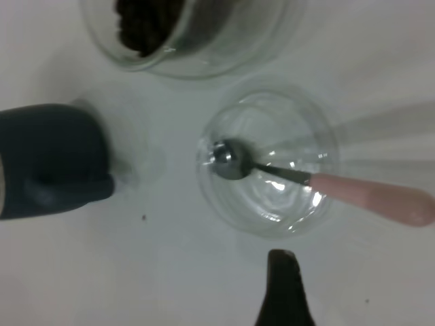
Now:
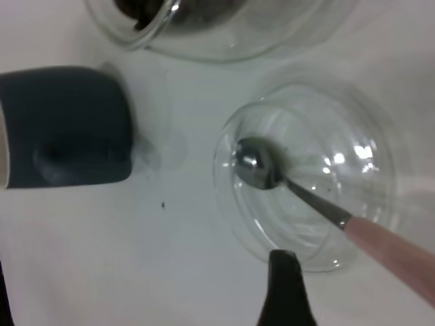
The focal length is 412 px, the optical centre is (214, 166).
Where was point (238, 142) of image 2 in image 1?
[214, 143]
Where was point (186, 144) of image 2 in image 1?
[164, 157]
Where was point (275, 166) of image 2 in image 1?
[247, 156]
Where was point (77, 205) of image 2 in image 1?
[46, 240]
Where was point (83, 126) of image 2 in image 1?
[68, 152]
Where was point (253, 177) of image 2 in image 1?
[229, 170]
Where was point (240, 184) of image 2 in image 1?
[217, 180]
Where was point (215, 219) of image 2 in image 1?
[196, 216]
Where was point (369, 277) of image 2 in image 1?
[330, 228]
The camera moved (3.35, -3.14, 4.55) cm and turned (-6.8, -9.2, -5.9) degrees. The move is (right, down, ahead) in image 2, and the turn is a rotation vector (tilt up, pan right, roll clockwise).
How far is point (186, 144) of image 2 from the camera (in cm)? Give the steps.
In image 1: (164, 157)
Lens distortion: small
With the camera's turn undone = (164, 157) rotated by (6.8, 9.2, 5.9) degrees = (234, 106)
Disparity in x = 234 - 186 = 48 px
Pixels from centre = 234 - 214 = 20 px
Depth = (focal length * move right - pixels from centre * move ahead) / disparity = (412 * 3.35 - 20 * 4.55) / 48 = (1380.2 - 91) / 48 = 1289.2 / 48 = 26.9 cm
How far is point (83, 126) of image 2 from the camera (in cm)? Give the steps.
In image 1: (68, 152)
Lens distortion: small
With the camera's turn undone = (68, 152) rotated by (6.8, 9.2, 5.9) degrees = (142, 93)
Disparity in x = 142 - 83 = 59 px
Pixels from centre = 142 - 214 = -72 px
Depth = (focal length * move right - pixels from centre * move ahead) / disparity = (412 * 3.35 - (-72) * 4.55) / 59 = (1380.2 - (-327.6)) / 59 = 1707.8 / 59 = 28.9 cm
